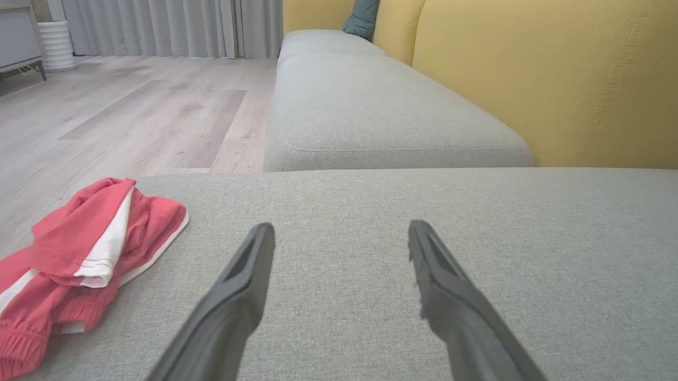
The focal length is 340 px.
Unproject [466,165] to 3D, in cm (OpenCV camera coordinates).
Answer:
(25.7, -5.0, 68.4)

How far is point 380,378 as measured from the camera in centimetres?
21.1

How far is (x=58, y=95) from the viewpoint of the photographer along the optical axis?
2.092 meters

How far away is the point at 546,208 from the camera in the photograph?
1.276 ft

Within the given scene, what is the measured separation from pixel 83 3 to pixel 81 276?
413.2cm

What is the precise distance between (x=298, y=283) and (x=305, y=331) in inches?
1.86

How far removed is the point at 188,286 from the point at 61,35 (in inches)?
133.41

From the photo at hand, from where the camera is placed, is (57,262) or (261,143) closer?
(57,262)

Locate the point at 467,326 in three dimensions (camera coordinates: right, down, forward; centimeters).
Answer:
(2.7, 2.8, 6.9)

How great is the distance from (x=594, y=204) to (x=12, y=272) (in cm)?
57.5

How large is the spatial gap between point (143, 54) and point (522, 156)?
3837mm

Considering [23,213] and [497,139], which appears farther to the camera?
[23,213]

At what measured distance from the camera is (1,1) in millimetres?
2413

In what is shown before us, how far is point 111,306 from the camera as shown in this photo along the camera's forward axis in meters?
0.254

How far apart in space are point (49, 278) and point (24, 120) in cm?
207.8

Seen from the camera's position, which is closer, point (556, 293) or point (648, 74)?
point (556, 293)

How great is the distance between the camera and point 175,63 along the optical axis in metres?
3.135

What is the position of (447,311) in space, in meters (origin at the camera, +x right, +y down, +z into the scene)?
(0.025, 0.028, 0.077)

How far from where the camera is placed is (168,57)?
3453mm

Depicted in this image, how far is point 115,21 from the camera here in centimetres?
327.1

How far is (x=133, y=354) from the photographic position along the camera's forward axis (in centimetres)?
22.0

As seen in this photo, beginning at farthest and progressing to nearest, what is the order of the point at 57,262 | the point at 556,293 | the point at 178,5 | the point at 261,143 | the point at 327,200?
the point at 178,5 > the point at 261,143 > the point at 327,200 > the point at 556,293 > the point at 57,262

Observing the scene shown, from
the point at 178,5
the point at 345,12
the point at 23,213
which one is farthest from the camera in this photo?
the point at 178,5
